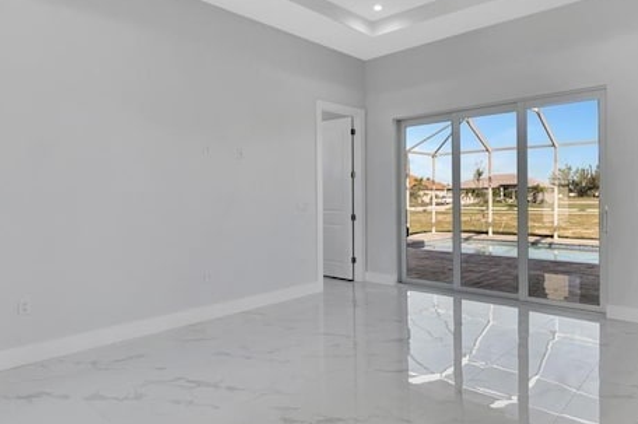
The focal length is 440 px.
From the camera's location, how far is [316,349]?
3594mm

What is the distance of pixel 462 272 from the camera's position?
215 inches

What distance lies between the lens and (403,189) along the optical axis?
5987 millimetres

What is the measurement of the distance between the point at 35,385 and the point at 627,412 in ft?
11.9

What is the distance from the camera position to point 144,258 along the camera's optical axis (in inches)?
161

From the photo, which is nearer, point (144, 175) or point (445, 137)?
point (144, 175)

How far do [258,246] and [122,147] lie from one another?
1759 millimetres

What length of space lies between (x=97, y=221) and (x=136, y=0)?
1.97 metres

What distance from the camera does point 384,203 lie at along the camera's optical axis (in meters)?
6.08

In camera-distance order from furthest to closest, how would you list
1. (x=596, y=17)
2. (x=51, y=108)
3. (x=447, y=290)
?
1. (x=447, y=290)
2. (x=596, y=17)
3. (x=51, y=108)

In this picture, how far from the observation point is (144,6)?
13.1 ft

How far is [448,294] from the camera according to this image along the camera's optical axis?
534 centimetres

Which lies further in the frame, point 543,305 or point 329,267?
point 329,267

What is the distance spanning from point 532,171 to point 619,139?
0.89 metres

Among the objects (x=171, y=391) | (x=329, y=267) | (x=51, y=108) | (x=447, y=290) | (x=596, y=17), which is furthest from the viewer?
(x=329, y=267)

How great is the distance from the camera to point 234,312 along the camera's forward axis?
15.5 feet

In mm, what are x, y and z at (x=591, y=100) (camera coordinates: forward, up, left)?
(4313, 1147, -2790)

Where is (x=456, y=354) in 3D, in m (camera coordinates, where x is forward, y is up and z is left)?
(3.37, -1.10, -1.07)

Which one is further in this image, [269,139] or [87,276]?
[269,139]

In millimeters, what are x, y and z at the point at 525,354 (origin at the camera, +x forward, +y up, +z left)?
(3326, -1095, -1590)

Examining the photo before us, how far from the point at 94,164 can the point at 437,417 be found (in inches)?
127

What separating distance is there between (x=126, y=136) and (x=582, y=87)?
440 cm

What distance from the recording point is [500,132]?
198 inches
